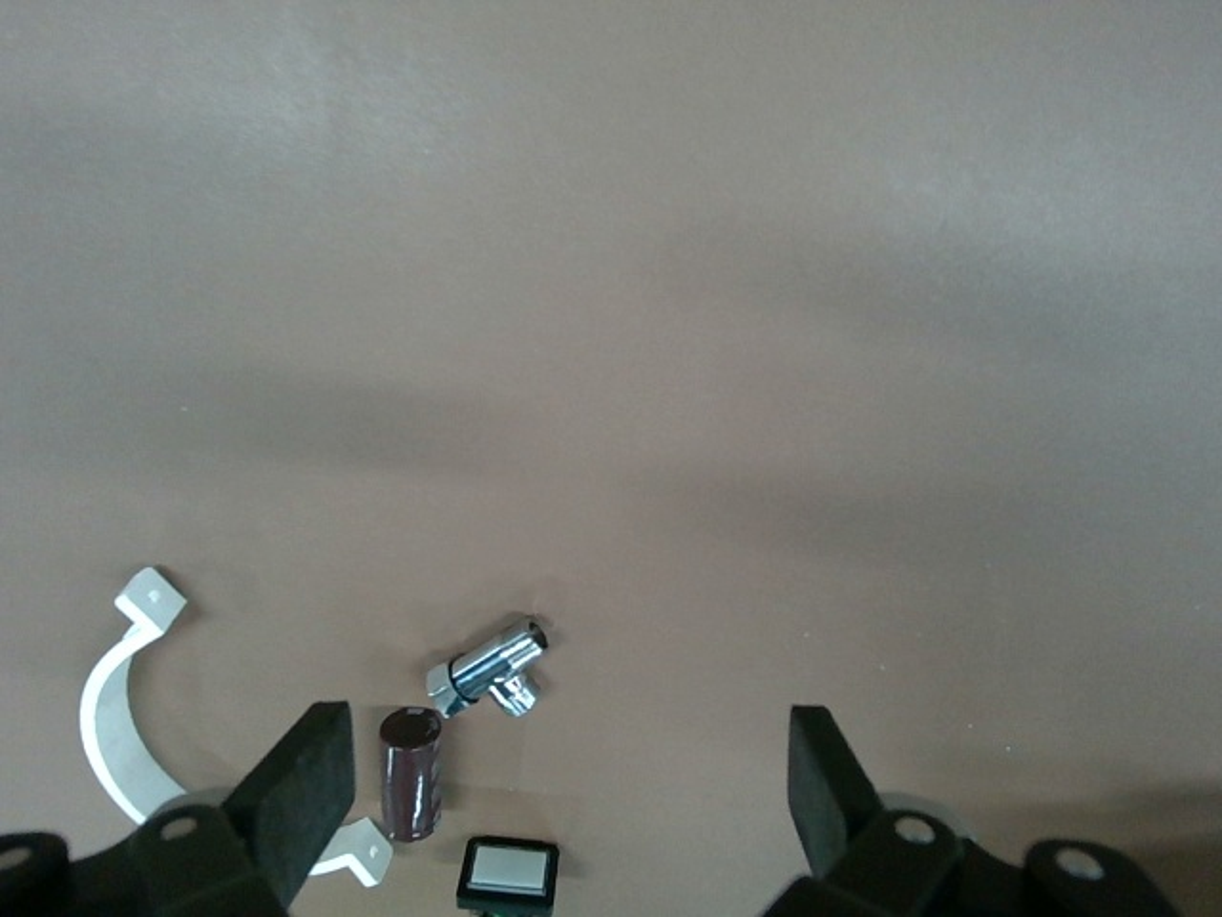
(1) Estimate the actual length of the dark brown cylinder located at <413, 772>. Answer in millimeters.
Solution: About 67 mm, I think.
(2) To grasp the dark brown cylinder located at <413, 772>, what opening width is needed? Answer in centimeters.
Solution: About 2.8 cm, judging by the image.
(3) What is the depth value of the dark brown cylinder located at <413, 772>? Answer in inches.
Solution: 13.9 in.
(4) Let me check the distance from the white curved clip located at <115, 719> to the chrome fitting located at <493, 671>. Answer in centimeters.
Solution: Roughly 19.9 cm.
